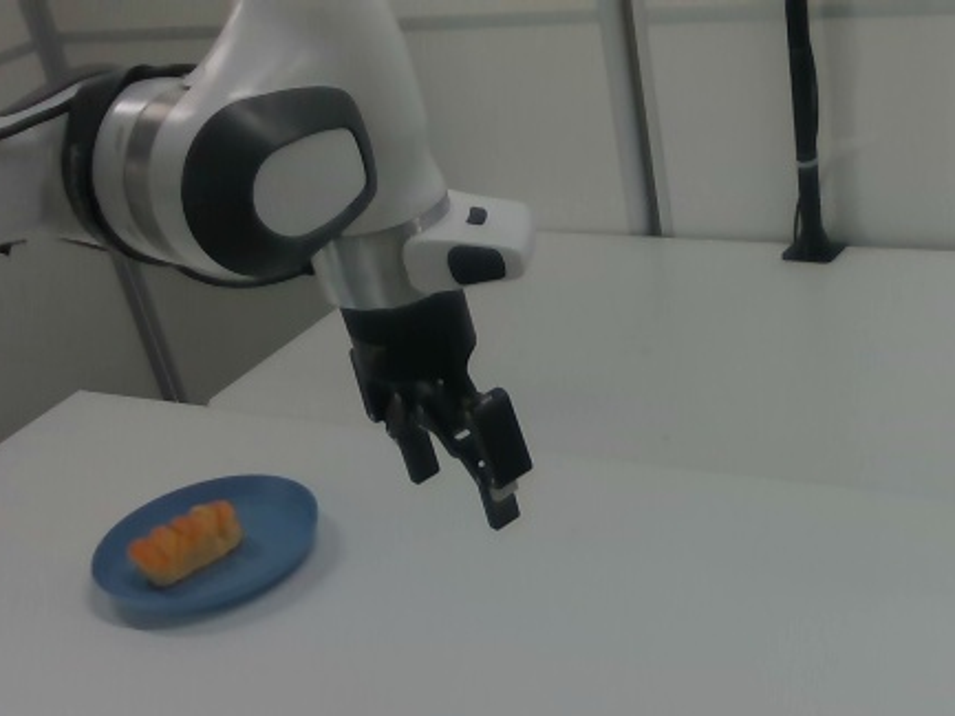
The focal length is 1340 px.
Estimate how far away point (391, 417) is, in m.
0.888
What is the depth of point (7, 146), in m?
0.675
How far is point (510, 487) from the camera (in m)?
0.863
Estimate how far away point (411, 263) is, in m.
0.762
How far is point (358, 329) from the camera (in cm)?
80.0
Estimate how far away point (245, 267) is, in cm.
67.7
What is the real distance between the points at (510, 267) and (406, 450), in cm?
19.7
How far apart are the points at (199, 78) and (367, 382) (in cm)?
26.3
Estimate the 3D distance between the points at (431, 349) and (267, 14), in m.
0.208
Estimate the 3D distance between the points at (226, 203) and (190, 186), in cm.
1.8
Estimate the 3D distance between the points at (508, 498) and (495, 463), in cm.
4.6
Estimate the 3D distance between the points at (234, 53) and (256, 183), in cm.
7.4
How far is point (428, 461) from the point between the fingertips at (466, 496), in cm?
4.5
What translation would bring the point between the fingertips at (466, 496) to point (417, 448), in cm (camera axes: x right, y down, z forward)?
-3.5, -3.4, 1.2
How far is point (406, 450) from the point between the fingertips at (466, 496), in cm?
5.3
